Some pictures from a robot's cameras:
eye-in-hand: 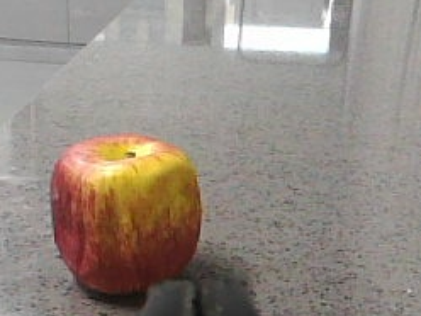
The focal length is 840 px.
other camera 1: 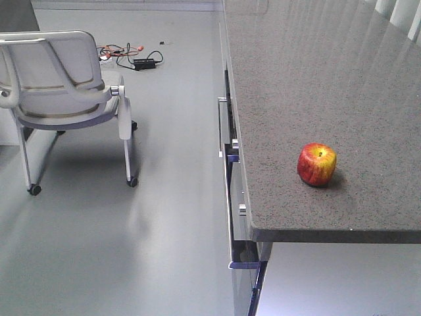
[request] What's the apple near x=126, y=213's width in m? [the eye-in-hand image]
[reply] 0.070 meters
